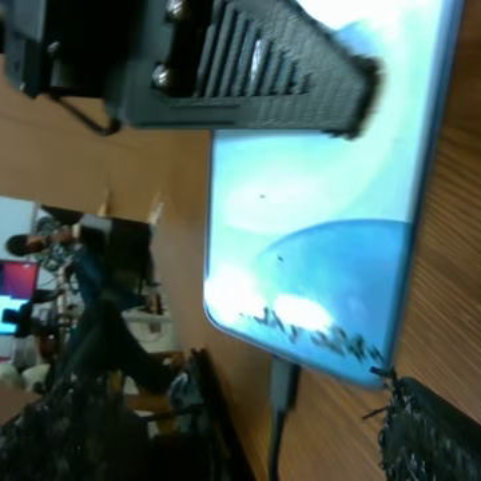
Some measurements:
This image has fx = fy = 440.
**Question:** What's the distance between the gripper's fingertips and the phone in centimetres? Round it.
**Answer:** 7 centimetres

